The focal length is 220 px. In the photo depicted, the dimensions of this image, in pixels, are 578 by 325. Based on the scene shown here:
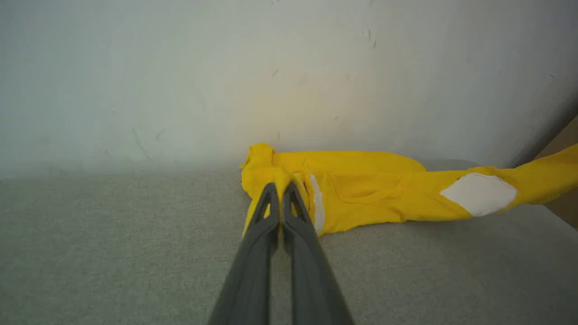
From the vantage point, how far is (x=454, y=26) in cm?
42.1

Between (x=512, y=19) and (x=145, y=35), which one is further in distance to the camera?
(x=512, y=19)

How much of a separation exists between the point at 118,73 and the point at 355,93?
1.367ft

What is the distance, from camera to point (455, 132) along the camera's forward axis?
635 mm

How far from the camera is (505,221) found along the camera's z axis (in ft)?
1.16

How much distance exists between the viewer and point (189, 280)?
19.2 centimetres

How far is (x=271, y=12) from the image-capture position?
0.33m

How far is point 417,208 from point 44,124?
57.5 cm

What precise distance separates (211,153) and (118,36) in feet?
0.79

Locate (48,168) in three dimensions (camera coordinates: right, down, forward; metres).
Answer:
(-0.433, 0.019, 0.386)

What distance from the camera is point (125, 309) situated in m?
0.17

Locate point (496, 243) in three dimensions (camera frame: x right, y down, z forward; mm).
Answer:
(298, 124, 303)

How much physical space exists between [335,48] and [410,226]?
31.2 centimetres

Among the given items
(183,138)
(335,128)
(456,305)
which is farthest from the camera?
(335,128)

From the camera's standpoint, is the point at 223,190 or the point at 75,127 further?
the point at 75,127

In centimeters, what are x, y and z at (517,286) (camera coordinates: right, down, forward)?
(27.8, 15.6, 24.9)

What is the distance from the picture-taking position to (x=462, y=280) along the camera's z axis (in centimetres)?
24.1

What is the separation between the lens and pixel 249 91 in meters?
0.40

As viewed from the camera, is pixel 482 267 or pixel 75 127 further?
pixel 75 127

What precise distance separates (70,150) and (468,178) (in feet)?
2.03

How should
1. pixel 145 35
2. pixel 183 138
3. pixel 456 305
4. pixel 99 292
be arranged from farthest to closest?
pixel 183 138
pixel 145 35
pixel 456 305
pixel 99 292

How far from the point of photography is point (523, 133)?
737mm

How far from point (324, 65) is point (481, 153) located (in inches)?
27.87
